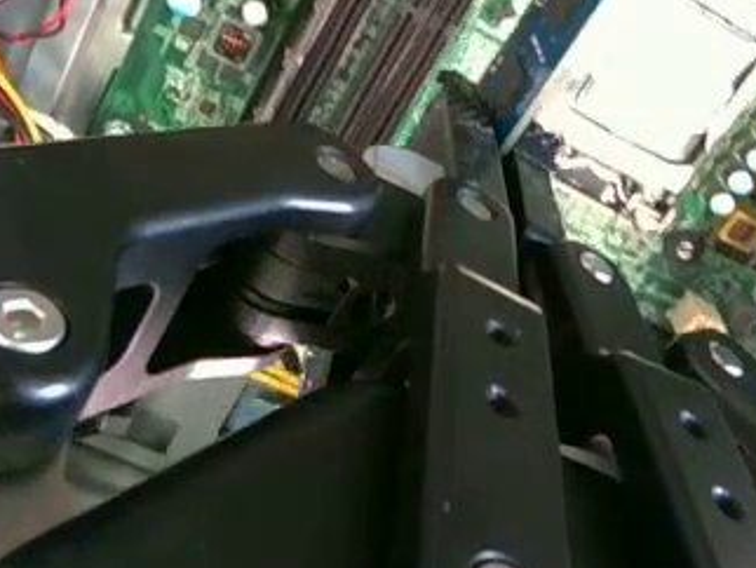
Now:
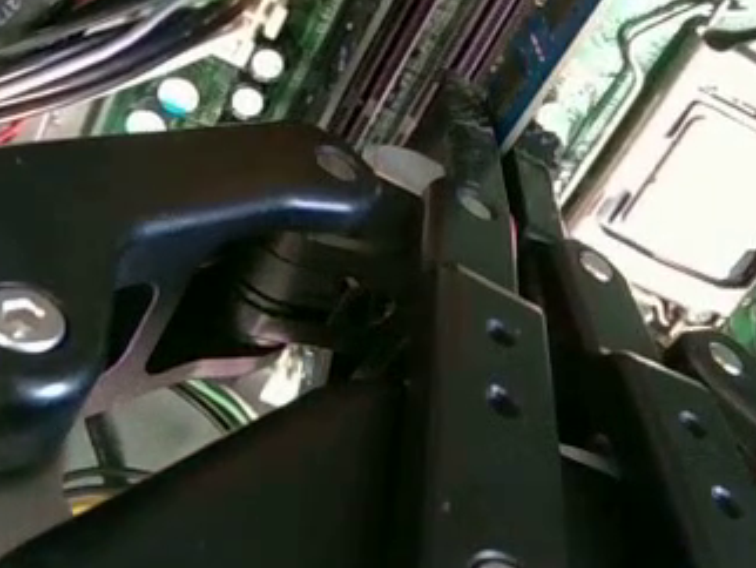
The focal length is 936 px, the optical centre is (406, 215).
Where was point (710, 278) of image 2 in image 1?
[662, 156]
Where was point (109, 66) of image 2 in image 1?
out of view
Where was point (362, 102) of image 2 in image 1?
out of view
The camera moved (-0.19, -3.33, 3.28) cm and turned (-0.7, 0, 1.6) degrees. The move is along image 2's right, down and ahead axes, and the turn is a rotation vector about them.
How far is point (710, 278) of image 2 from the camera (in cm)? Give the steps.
Match in image 1: (662, 156)
Lens distortion: small
With the camera's turn undone = (662, 156) rotated by (0.7, 0, -1.6) degrees = (660, 137)
Shift in y = 137 - 278 = -141 px
Pixels from centre = 137 - 215 = -78 px
Depth = (focal length * move down - pixels from centre * move ahead) / shift = (936 * (-3.33) - (-78) * 3.28) / (-141) = (-3116.88 - (-255.84)) / (-141) = -2861.04 / (-141) = 20.3 cm
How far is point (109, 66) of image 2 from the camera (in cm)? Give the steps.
Match in image 1: out of view, so can't triangulate
Depth: about 12.8 cm
